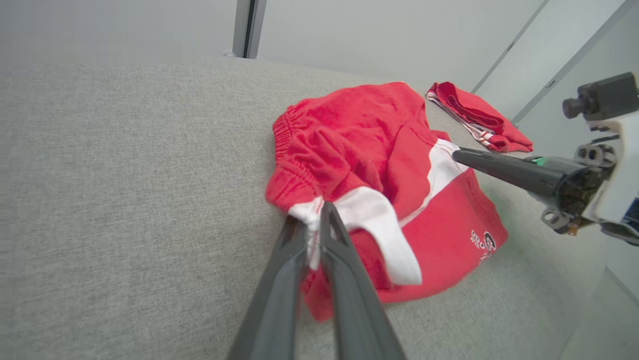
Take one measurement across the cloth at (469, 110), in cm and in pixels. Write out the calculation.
True size ≈ 20.1 cm
Endpoints: (435, 83), (517, 150)
Size in the image = √((517 - 435)² + (150 - 83)²) = 106 px
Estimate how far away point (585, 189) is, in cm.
17.9
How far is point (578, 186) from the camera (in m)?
0.181
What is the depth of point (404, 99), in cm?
30.0
